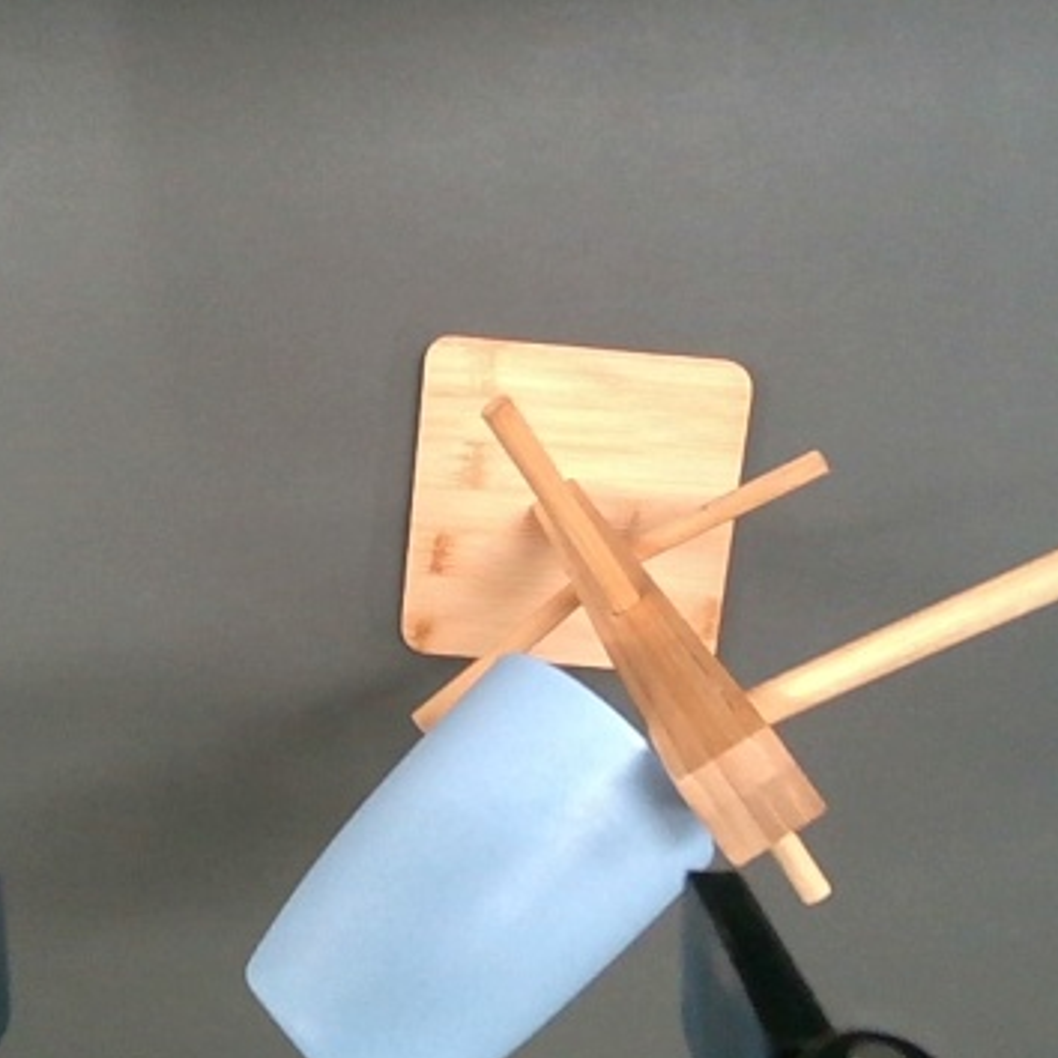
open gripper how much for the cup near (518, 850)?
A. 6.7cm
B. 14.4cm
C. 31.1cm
A
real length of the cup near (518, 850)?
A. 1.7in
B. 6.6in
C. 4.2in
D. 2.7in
C
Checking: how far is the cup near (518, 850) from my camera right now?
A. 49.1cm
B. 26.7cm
B
